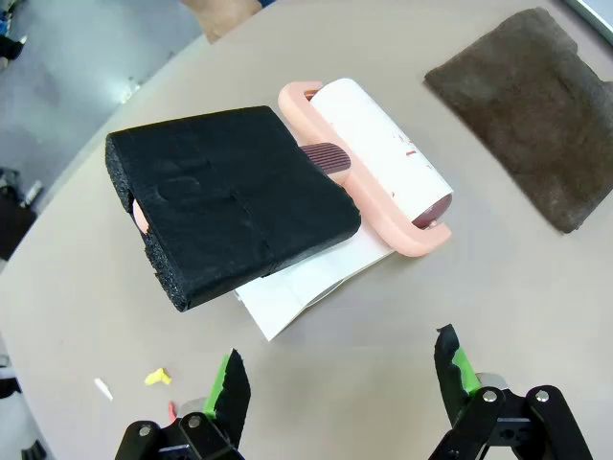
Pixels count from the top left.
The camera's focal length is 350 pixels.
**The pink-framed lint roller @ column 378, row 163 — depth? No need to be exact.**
Maybe 19 cm.

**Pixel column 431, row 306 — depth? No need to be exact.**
Maybe 23 cm.

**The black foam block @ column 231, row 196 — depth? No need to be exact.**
Maybe 13 cm.

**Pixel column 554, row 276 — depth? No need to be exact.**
Maybe 21 cm.

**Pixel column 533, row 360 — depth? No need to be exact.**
Maybe 20 cm.

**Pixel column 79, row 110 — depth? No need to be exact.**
Maybe 109 cm.

